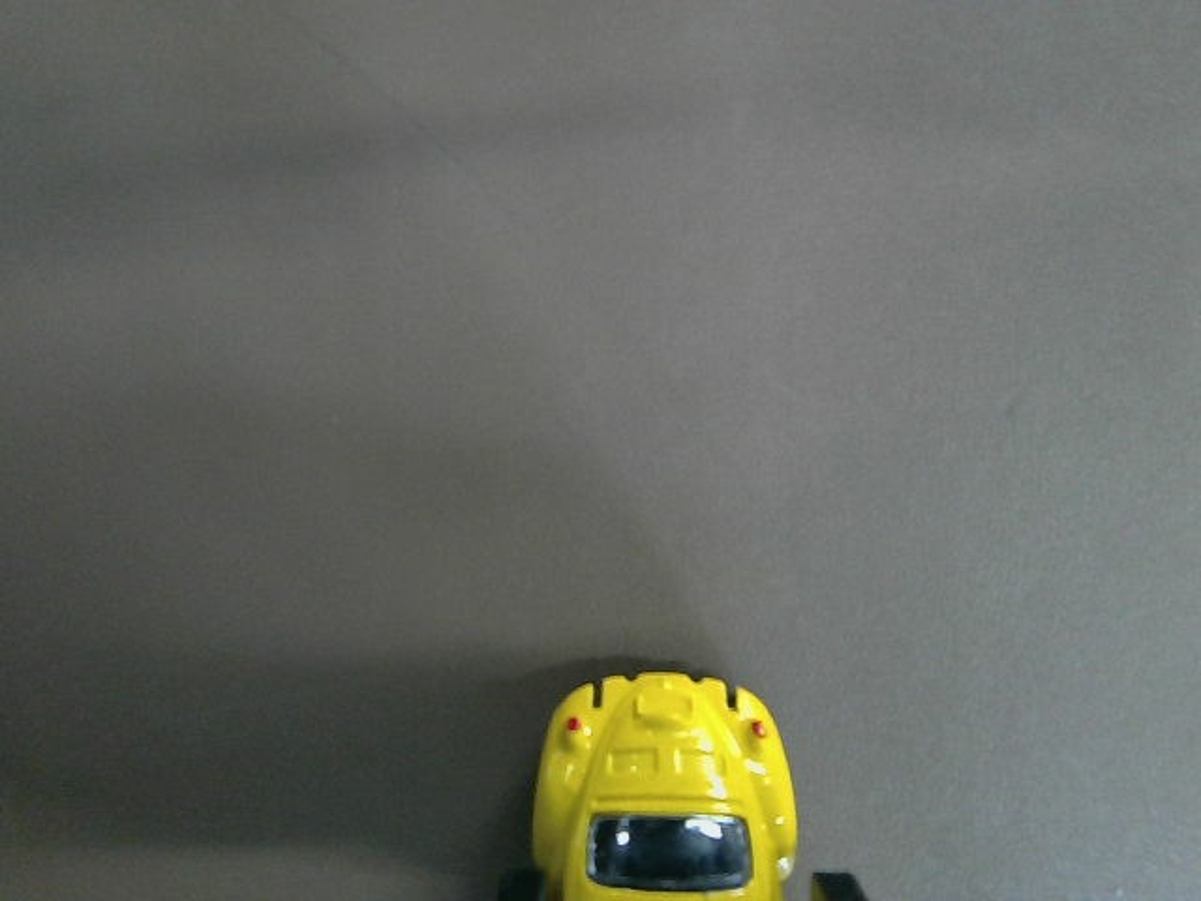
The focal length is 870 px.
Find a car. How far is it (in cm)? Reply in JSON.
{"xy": [665, 798], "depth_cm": 13.3}
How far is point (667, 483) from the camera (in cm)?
16.8
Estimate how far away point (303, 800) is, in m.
0.171
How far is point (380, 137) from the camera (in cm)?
16.7
